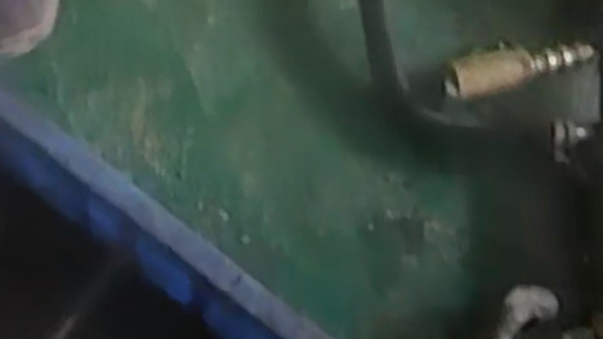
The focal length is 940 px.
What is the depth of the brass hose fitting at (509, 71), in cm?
55.8
